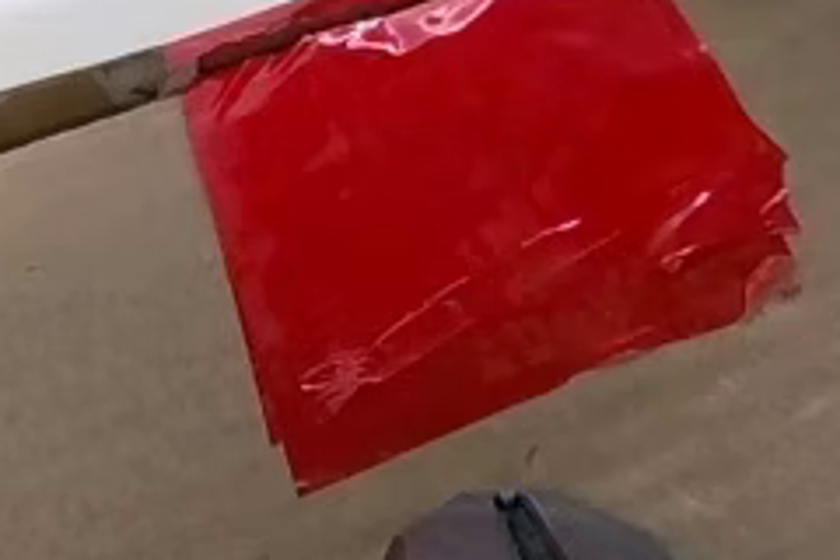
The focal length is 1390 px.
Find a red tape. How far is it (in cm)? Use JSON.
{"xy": [491, 190], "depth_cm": 11.9}
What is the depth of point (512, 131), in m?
0.122
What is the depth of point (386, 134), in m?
0.124
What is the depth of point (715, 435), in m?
0.107
